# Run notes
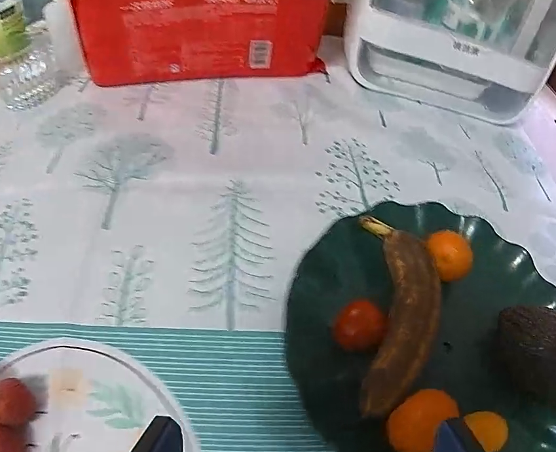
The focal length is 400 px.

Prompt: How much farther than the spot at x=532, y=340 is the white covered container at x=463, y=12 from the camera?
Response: 158 millimetres

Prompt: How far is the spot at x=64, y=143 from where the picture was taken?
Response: 389 millimetres

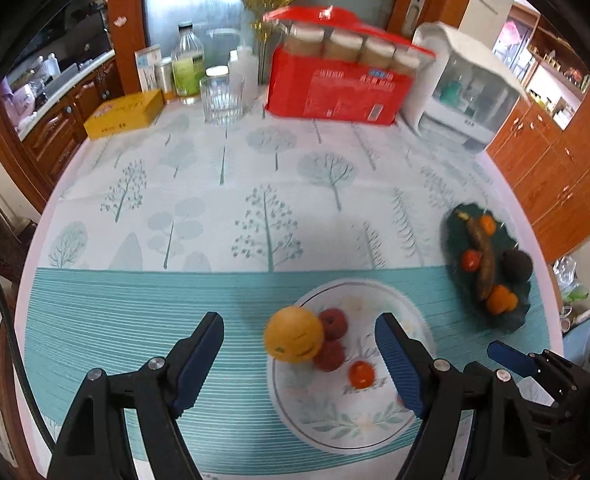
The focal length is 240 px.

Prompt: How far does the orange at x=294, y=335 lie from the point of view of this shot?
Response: 184 millimetres

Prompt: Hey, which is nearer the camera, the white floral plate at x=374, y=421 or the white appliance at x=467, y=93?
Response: the white floral plate

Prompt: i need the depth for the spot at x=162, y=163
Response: 330 millimetres

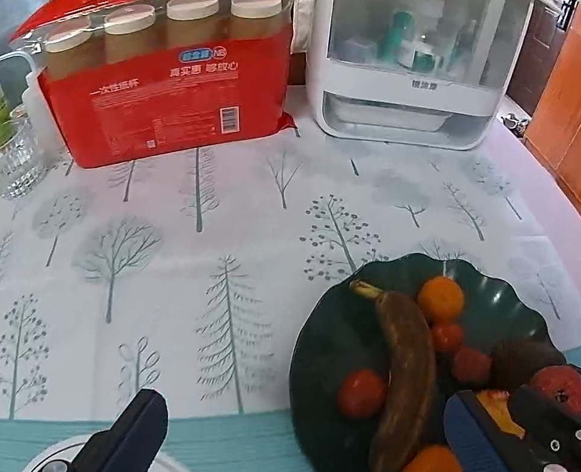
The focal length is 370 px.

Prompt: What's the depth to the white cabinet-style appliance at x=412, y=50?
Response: 383 millimetres

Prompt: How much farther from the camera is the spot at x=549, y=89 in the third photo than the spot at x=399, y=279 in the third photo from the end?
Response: 1326 millimetres

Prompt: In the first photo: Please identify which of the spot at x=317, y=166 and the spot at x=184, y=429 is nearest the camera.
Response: the spot at x=184, y=429

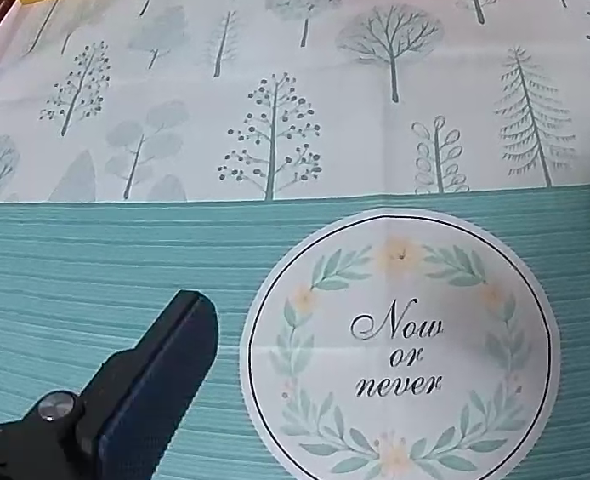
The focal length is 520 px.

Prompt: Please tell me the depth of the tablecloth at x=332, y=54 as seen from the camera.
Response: 445 millimetres

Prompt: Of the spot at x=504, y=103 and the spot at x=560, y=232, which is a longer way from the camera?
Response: the spot at x=504, y=103

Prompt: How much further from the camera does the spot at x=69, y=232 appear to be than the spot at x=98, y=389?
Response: 333 millimetres

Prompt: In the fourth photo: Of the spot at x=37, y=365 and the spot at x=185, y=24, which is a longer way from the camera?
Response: the spot at x=185, y=24

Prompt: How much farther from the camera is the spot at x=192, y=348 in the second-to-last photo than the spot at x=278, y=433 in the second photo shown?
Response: 101 millimetres

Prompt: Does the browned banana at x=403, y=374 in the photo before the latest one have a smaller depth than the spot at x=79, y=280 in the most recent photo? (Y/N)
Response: Y

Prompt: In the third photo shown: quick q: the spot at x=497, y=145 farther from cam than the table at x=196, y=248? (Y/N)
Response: Y

